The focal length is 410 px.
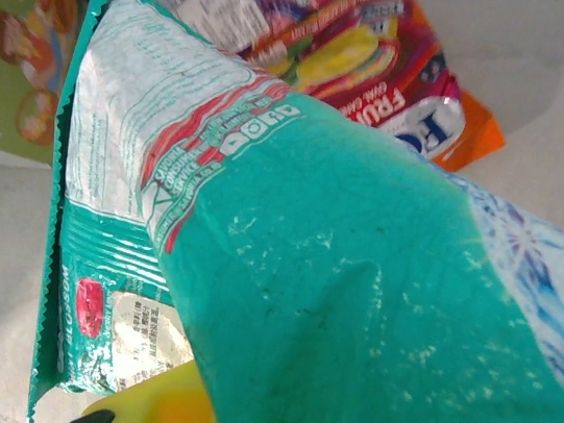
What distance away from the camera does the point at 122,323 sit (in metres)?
0.11

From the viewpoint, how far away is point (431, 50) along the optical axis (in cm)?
24.1

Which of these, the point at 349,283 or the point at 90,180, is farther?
the point at 90,180

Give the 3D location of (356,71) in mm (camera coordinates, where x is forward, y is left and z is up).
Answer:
(249, -45, 85)

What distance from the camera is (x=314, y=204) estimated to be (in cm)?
6.8

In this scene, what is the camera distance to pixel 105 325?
0.11m

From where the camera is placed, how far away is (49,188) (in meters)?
0.32

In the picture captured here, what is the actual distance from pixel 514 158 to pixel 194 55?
0.792ft

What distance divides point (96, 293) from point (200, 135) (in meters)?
0.06

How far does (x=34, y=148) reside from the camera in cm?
29.4

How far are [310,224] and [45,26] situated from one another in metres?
0.28

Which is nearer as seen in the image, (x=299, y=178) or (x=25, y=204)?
(x=299, y=178)

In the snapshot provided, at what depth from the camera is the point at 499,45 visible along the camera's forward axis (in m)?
0.27

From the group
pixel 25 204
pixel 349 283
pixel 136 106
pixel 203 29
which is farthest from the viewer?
pixel 25 204

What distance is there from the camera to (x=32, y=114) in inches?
10.83

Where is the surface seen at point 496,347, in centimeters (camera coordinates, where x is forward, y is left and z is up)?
(5.2, -2.7, -1.7)

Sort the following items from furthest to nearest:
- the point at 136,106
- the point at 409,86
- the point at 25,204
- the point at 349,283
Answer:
the point at 25,204
the point at 409,86
the point at 136,106
the point at 349,283

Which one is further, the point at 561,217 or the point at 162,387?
the point at 561,217

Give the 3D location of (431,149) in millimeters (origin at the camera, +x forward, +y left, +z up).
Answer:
(240, -87, 36)

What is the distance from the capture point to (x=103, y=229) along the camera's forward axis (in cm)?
10.2

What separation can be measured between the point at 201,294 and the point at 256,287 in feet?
0.03

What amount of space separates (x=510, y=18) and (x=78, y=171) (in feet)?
0.96

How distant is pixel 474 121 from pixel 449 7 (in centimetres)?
9.1
